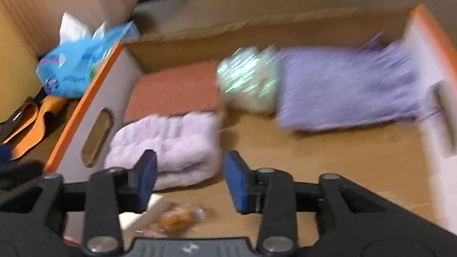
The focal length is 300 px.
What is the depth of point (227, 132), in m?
0.28
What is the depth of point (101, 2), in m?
0.45
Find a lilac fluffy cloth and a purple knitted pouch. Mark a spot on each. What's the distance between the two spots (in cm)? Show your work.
Lilac fluffy cloth: at (167, 150), depth ≈ 24.5 cm
Purple knitted pouch: at (347, 90), depth ≈ 23.5 cm
Difference in the image plane ≈ 16.4 cm
Depth difference = 24.5 - 23.5 = 1.0 cm
Total distance = sqrt(difference in the image plane^2 + depth difference^2) = sqrt(16.4^2 + 1.0^2) = 16.4 cm
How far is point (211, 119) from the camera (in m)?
0.26
